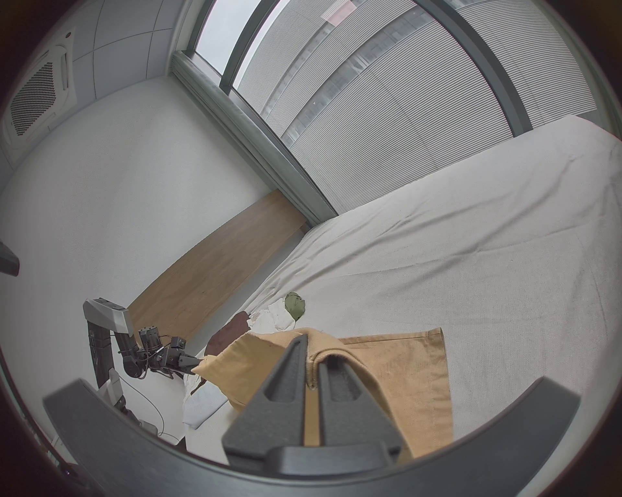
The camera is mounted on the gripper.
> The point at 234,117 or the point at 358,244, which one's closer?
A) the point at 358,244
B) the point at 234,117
A) the point at 358,244
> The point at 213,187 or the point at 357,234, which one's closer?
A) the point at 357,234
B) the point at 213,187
A) the point at 357,234
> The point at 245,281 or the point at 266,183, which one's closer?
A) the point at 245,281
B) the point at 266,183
A) the point at 245,281
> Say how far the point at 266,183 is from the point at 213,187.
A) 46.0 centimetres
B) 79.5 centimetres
A) 46.0 centimetres
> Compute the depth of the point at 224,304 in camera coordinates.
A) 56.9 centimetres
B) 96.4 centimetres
B) 96.4 centimetres
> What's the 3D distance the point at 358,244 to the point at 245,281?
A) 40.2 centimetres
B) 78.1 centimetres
B) 78.1 centimetres
